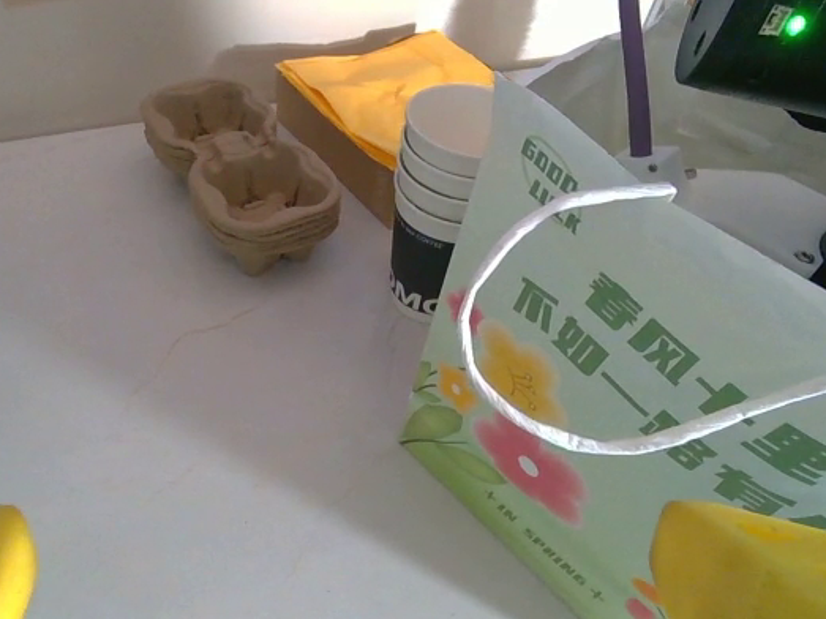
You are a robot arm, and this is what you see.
Going by the picture alone, is the white handle at (x=675, y=436) up or down from the bag at (x=626, y=321)? One word. Format: JSON Answer: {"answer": "down"}
Is the white handle at (x=675, y=436) to the left or right of the gripper in the image? Format: JSON Answer: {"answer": "right"}
To back off from the bag at (x=626, y=321), should the gripper slide right or left? Format: JSON Answer: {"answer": "left"}
Would a 6 centimetres forward shift leave the gripper's fingertips short of the bag at (x=626, y=321)? Format: JSON Answer: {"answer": true}
